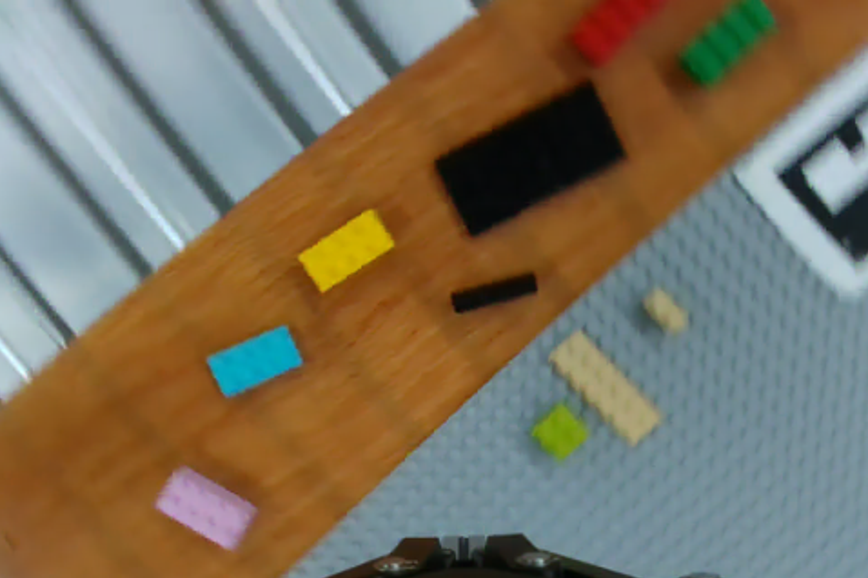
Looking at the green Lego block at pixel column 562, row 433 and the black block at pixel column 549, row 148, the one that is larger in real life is the black block.
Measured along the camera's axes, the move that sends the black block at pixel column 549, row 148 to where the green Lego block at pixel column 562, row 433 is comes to 0.6 centimeters right, 10.5 centimeters down and 1.1 centimeters forward.
